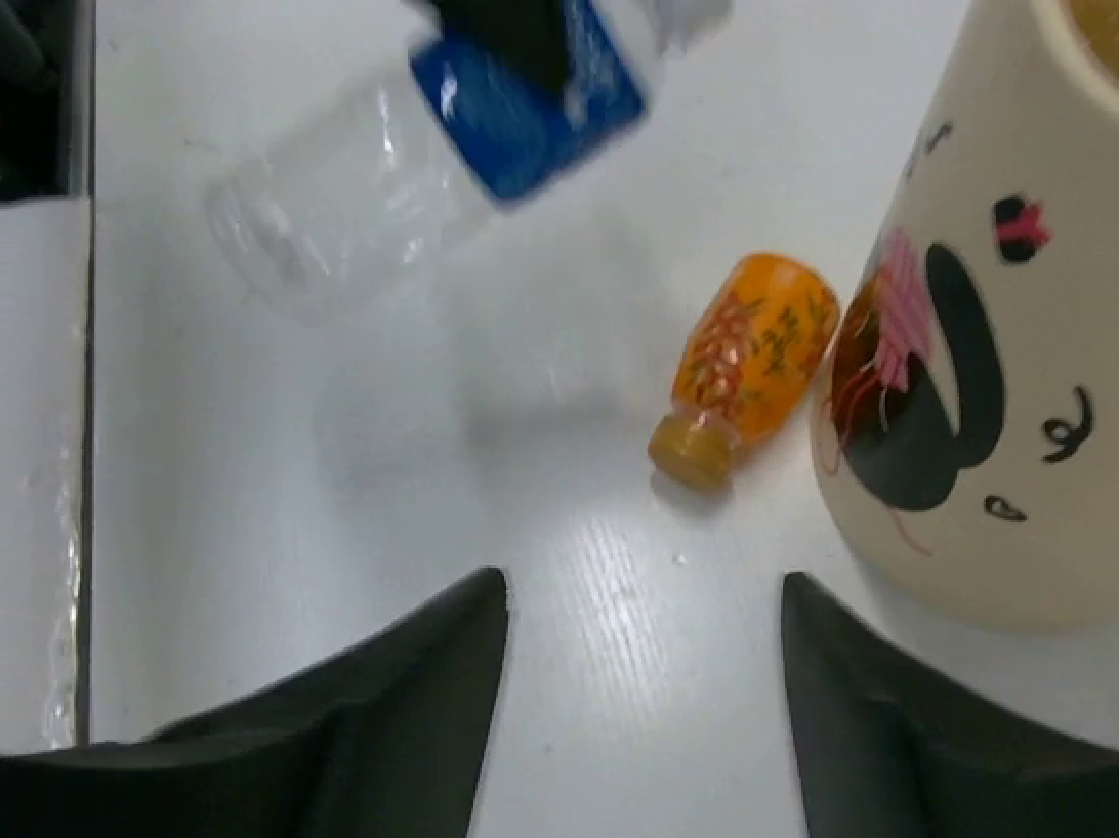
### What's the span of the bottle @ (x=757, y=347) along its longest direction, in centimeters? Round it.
12 centimeters

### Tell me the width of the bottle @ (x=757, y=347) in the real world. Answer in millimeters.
61 millimeters

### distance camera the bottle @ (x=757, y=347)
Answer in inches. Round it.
15 inches

